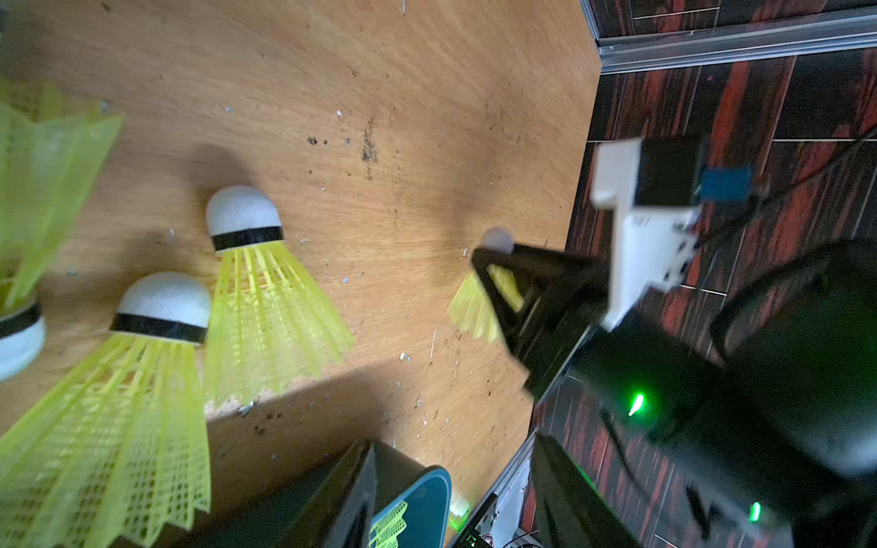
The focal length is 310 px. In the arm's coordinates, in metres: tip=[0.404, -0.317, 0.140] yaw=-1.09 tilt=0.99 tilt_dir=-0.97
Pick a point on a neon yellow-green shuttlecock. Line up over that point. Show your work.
Neon yellow-green shuttlecock: pixel (470, 311)
Going straight down, the gripper lands at: (247, 330)
Offset right in the image: about 0.128 m
Offset up in the image: about -0.027 m, after correcting for the viewing angle (in raw pixels, the point is above the landing spot)
Image right, in the arm's axes = (cos(yaw), sin(yaw)) = (cos(-1.09), sin(-1.09)) = (0.462, -0.887)
Image up, in the arm's axes = (-sin(yaw), cos(yaw)) = (0.887, 0.462)
Move = offset right * image right + offset up * image up = 0.128 * (0.462, -0.887) + (-0.027) * (0.887, 0.462) = (0.035, -0.126) m
New position = tip + move = (0.404, -0.317) + (0.035, -0.126) = (0.439, -0.443) m
Distance to move = sqrt(0.035^2 + (-0.126)^2) = 0.131 m
Lined up before moving (within 0.02 m)? 0.131 >= 0.02, so no
